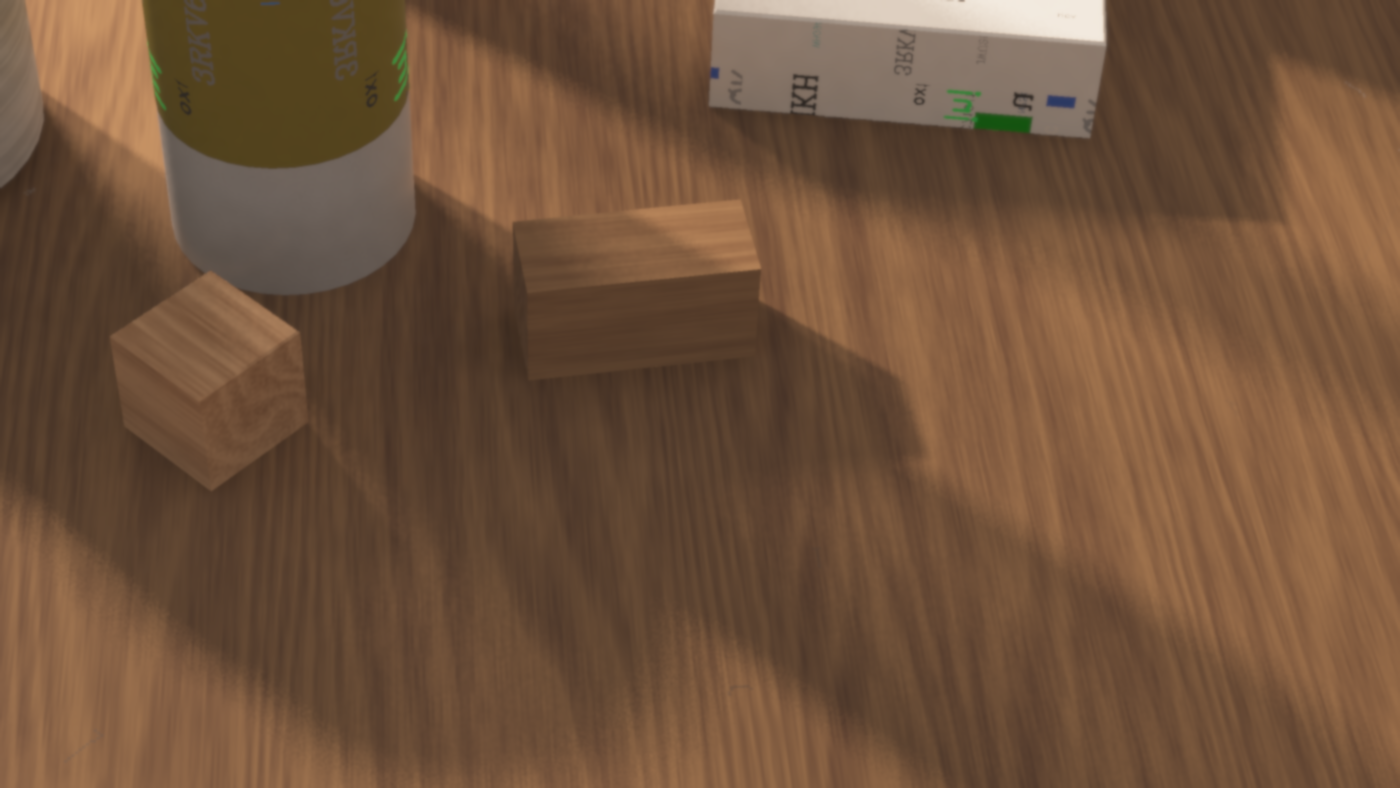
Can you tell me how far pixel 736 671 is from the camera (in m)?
0.58

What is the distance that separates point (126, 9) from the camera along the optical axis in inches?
28.90

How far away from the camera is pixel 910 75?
700 millimetres

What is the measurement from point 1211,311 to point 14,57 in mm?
297

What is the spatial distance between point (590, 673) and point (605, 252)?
10.5cm

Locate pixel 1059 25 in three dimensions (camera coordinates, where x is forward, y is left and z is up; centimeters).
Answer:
(69.2, -9.1, 9.3)

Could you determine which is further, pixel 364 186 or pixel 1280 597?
pixel 364 186

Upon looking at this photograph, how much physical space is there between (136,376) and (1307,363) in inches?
10.82

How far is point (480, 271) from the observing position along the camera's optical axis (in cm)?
66.7

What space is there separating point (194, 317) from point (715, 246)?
0.394 ft

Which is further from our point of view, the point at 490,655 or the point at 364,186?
the point at 364,186

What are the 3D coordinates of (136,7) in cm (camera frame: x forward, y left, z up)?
(73.5, 15.1, 10.4)

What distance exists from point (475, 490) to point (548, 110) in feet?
0.44

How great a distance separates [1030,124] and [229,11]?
0.22m

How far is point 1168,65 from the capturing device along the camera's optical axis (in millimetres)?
733

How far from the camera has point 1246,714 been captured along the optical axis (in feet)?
1.90

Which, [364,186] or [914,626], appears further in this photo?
[364,186]

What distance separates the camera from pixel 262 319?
610mm

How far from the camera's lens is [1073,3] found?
699 millimetres

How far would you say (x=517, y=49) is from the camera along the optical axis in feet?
2.39

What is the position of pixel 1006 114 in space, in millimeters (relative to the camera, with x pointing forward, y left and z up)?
(707, -79, 72)
